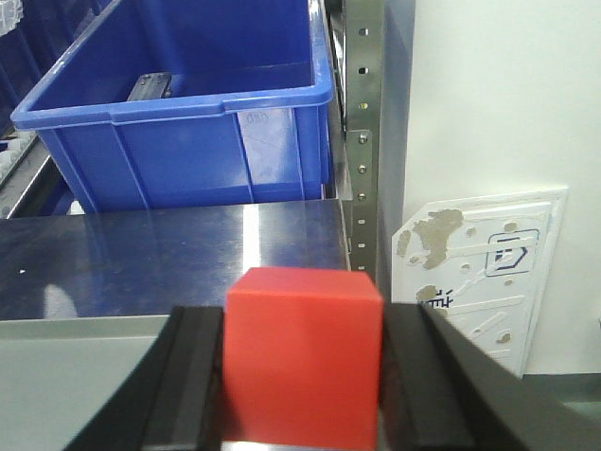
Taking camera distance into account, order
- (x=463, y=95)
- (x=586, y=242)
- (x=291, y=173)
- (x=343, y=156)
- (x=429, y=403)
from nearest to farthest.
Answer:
(x=429, y=403) → (x=291, y=173) → (x=343, y=156) → (x=463, y=95) → (x=586, y=242)

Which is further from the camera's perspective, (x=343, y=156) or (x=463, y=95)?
(x=463, y=95)

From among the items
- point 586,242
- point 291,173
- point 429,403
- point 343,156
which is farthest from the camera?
point 586,242

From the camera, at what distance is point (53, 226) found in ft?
1.772

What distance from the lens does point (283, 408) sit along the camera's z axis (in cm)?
10.0

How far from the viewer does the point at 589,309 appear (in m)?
1.003

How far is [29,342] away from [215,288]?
15.5 cm

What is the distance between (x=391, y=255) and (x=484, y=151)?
0.246 metres

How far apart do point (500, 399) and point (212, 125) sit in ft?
1.523

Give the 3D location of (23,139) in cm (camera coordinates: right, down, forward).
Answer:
(-45.1, -14.0, 77.5)

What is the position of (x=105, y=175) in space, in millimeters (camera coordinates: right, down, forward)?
(-227, -58, 553)

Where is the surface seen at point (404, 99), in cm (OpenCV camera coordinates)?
(16.5, -19.9, 74.8)

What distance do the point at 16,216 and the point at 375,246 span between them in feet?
1.705

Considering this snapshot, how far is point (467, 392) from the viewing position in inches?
3.23

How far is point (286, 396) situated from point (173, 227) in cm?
44.0

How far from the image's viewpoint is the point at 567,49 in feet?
2.241

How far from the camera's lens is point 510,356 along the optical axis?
1064 millimetres

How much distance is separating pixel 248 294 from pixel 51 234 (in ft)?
1.660

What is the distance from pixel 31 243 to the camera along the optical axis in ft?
1.683

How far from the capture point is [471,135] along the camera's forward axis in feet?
2.505

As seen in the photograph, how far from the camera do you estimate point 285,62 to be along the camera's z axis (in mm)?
898

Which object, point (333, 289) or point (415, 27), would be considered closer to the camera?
point (333, 289)

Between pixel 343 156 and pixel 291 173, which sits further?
pixel 343 156
